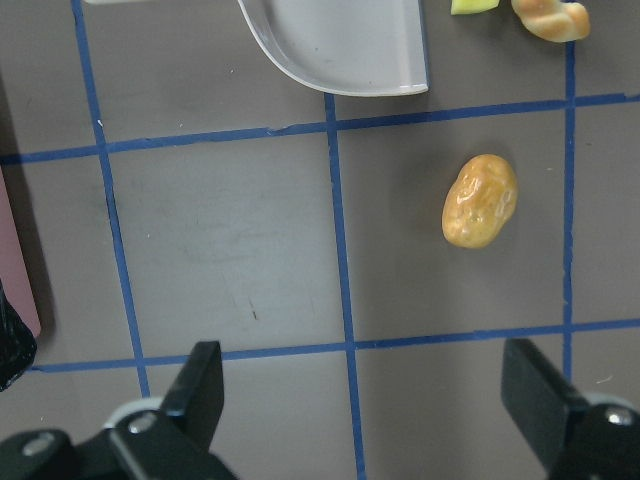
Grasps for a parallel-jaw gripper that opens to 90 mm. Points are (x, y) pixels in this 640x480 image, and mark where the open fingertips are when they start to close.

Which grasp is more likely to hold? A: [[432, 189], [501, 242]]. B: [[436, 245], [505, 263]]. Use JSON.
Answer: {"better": "A", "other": "slips"}

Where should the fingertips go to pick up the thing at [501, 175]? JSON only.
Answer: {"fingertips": [[443, 182], [511, 222]]}

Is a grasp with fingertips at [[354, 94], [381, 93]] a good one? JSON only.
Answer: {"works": false, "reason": "too_narrow"}

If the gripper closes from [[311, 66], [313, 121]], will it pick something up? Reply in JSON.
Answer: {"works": false, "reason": "off_balance"}

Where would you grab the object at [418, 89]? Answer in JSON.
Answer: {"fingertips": [[367, 80], [368, 107]]}

